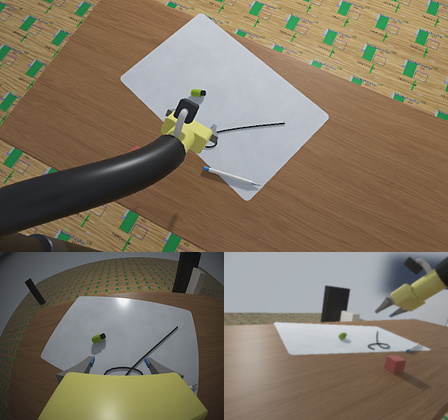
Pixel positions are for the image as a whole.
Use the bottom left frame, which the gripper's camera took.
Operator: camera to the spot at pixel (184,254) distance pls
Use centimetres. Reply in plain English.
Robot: Looking through the camera, the spot at pixel (184,254) is about 84.4 centimetres away.
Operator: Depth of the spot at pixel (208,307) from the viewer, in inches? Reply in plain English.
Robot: From where the picture was taken, the spot at pixel (208,307) is about 11.2 inches away.
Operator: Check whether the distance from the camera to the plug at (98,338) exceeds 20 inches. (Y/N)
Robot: N
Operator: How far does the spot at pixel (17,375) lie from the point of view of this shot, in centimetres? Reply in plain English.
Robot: From the lens, the spot at pixel (17,375) is about 25.2 centimetres away.
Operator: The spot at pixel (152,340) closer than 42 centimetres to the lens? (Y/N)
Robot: Y
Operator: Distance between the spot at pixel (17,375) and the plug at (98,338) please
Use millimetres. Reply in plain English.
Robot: The estimated distance from the plug at (98,338) to the spot at pixel (17,375) is 390 millimetres.
